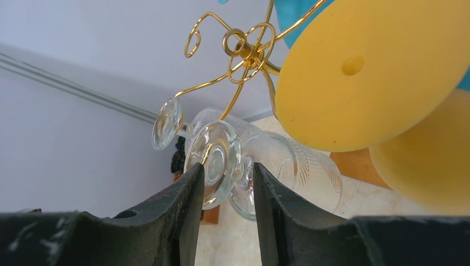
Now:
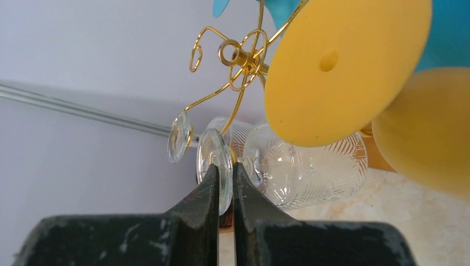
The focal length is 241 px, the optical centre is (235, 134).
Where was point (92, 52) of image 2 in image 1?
[76, 20]
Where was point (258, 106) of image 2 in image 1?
[243, 102]
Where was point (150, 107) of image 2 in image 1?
[132, 88]
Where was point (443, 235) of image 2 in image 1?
hidden
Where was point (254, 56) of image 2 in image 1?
[259, 50]
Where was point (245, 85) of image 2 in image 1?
[245, 79]
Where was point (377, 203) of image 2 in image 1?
[349, 210]
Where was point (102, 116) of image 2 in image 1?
[78, 90]
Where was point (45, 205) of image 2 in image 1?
[0, 178]
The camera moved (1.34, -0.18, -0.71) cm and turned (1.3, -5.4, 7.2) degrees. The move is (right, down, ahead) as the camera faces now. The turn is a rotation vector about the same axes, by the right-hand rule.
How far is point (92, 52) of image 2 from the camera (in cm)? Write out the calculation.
Same point in image 1: (76, 20)
Lens distortion: small
Without the rotation = (76, 20) rotated by (-1.3, 5.4, -7.2) degrees = (96, 51)
Disparity in x = 96 - 92 = 4 px, too small to triangulate
Depth by eye: about 54.6 cm
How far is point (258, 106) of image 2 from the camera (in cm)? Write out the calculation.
Same point in image 1: (243, 102)
Lens distortion: small
Without the rotation = (243, 102) rotated by (-1.3, 5.4, -7.2) degrees = (262, 105)
Disparity in x = 262 - 258 = 4 px, too small to triangulate
Depth by eye: about 71.0 cm
